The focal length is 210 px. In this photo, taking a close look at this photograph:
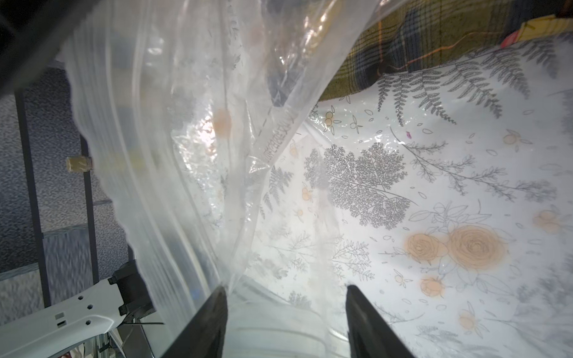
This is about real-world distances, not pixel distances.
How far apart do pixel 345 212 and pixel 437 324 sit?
0.139 metres

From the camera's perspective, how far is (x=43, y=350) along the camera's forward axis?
0.808 feet

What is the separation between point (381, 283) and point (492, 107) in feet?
0.640

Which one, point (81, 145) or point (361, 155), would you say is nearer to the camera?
point (361, 155)

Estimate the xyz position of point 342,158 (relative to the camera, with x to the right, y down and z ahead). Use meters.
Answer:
(0.068, -0.023, 0.260)

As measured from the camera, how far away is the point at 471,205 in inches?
7.85

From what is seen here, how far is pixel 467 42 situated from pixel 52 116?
2.411 feet

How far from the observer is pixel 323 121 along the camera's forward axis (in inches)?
10.57

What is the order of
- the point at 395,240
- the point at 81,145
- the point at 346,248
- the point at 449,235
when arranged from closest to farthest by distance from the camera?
the point at 449,235, the point at 395,240, the point at 346,248, the point at 81,145

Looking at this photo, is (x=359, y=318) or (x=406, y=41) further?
(x=406, y=41)

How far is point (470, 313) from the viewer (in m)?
0.209

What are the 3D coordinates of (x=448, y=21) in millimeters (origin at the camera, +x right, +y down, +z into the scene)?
(125, -114, 164)

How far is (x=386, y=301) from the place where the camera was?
0.818 ft

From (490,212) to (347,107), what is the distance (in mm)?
163

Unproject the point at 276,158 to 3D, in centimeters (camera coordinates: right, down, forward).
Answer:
(-1.5, -2.9, 31.2)

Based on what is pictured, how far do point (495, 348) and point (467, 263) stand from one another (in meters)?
0.075

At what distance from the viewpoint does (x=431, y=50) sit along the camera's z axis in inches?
7.09

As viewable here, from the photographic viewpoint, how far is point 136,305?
0.329 m

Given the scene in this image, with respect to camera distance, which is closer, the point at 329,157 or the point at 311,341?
the point at 329,157

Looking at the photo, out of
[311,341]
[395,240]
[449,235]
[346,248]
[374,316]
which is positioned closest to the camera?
[374,316]

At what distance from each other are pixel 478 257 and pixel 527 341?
72 millimetres

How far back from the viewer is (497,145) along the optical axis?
0.186m

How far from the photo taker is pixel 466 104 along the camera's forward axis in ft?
0.635
